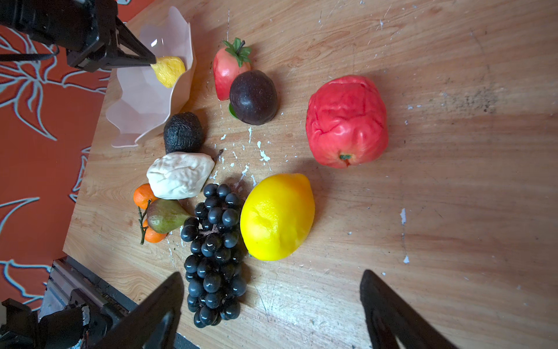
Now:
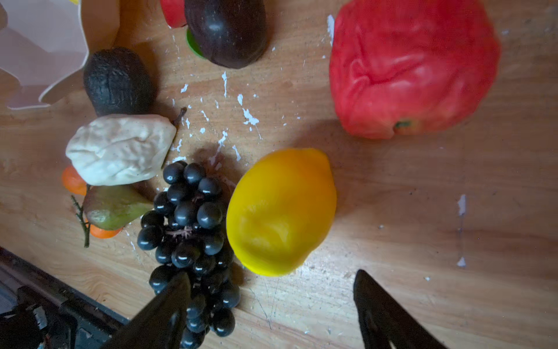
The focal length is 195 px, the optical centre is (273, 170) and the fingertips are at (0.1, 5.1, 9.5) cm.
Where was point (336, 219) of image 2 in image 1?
[319, 227]
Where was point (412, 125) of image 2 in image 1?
[352, 157]
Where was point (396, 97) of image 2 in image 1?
[332, 140]
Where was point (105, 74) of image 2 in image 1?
[178, 127]
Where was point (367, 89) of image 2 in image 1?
[319, 136]
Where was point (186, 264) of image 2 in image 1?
[211, 251]
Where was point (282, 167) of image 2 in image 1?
[276, 183]
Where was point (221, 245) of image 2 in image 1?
[236, 241]
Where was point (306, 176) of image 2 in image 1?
[290, 188]
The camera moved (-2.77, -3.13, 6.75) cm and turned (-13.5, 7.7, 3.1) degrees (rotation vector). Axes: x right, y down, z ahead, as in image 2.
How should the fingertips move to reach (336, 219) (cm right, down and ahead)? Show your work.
Match in image 1: (319, 227)
Lens distortion: small
Without the rotation = (319, 227) rotated by (13.5, -7.7, -3.1) degrees = (292, 177)
Parallax in x = 292 - 336 = -44 px
Pixels from centre = 292 - 273 = 19 px
Depth = (focal length * move right - pixels from centre * move ahead) / parallax = (195 * (-2.77) - 19 * 6.75) / (-44) = (-540.15 - 128.25) / (-44) = -668.4 / (-44) = 15.2 cm
Right of the camera ≈ 5.0 cm
Down from the camera ≈ 3.6 cm
Offset = (right, down, depth) - fingertips = (5.0, 3.6, 15.2) - (0.1, 5.1, 9.5) = (4.9, -1.5, 5.7) cm
Between the fingers? no
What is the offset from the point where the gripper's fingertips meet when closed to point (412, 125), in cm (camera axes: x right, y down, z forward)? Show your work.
Match in image 1: (352, 157)
Lens distortion: small
Without the rotation = (352, 157) rotated by (13.5, -7.7, -3.1) degrees = (324, 107)
Parallax in x = 324 - 412 = -88 px
Pixels from centre = 324 - 273 = 51 px
Depth = (focal length * move right - pixels from centre * move ahead) / parallax = (195 * (-2.77) - 51 * 6.75) / (-88) = (-540.15 - 344.25) / (-88) = -884.4 / (-88) = 10.0 cm
Right of the camera = (x - centre x) * depth / focal length = (412 - 273) * 10.0 / 195 = 7.1 cm
Down from the camera = (y - centre y) * depth / focal length = (125 - 170) * 10.0 / 195 = -2.3 cm
Offset = (right, down, depth) - fingertips = (7.1, -2.3, 10.0) - (0.1, 5.1, 9.5) = (7.0, -7.4, 0.5) cm
Between the fingers? no
